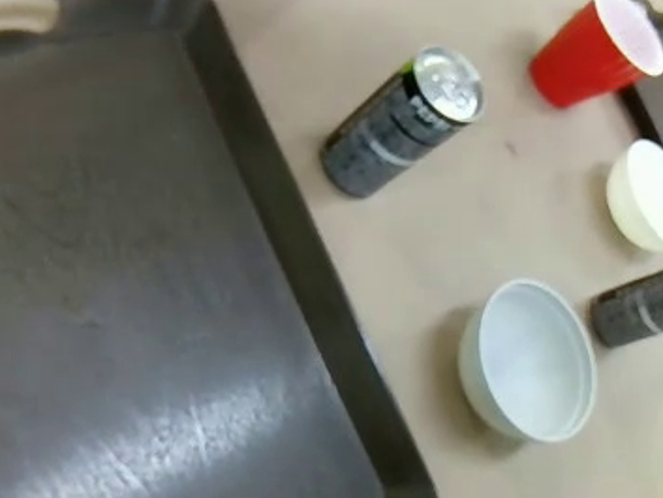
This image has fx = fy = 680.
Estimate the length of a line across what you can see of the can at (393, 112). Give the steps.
Physical size ≈ 4.7 cm
Opposite edges: (377, 89), (424, 153)
Size in the image = sqrt((424 - 377)^2 + (153 - 89)^2) = 79 px
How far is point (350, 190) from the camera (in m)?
0.44
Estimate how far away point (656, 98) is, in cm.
79.1
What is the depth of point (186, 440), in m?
0.34
